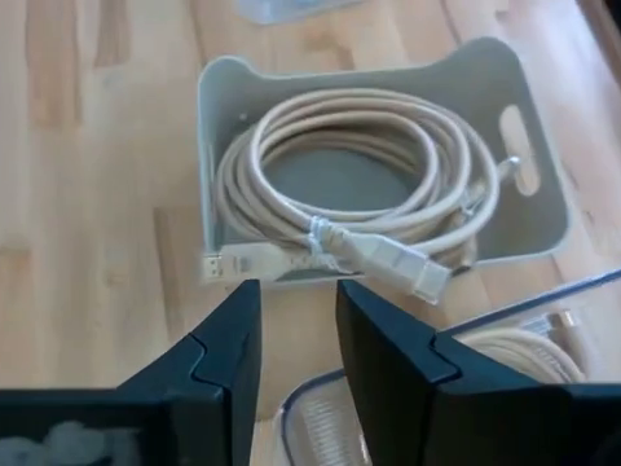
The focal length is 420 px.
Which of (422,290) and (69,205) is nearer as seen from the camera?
(422,290)

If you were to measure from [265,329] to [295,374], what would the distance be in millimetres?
35

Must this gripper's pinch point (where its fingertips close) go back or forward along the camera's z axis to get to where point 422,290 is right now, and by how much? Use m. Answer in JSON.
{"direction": "forward", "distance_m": 0.064}

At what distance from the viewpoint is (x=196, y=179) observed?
0.305 meters

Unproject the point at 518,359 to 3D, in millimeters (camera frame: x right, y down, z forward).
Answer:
(125, 76, 268)

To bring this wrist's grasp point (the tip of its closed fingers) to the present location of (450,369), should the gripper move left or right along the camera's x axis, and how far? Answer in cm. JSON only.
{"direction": "right", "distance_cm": 2.1}

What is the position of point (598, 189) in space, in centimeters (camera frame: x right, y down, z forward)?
(21.3, -3.2, 33.5)

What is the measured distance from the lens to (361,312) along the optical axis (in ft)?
0.287

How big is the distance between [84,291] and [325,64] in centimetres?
25.2

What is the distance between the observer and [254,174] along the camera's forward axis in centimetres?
22.1

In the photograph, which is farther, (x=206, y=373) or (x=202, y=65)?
(x=202, y=65)

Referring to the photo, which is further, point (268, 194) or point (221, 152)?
point (221, 152)

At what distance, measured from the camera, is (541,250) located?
0.230 metres

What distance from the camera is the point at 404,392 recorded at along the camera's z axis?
0.230 ft

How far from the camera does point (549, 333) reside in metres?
0.298

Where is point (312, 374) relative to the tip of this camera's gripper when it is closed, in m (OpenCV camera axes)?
(0.001, 0.074, 0.167)

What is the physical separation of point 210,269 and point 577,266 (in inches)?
10.38

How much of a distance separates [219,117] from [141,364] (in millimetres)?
168

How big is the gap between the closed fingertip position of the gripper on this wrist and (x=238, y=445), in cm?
4.6

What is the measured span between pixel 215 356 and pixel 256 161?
17.4cm

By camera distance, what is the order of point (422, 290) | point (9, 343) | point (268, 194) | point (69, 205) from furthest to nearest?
point (69, 205) → point (9, 343) → point (268, 194) → point (422, 290)

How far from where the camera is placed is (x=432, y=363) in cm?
6.7

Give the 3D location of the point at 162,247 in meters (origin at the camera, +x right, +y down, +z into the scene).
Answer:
(-0.104, 0.010, 0.288)

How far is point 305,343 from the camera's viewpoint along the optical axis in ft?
0.924

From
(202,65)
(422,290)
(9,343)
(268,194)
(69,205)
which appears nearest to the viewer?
(422,290)

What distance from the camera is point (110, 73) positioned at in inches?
12.70

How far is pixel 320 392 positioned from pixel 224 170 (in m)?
0.154
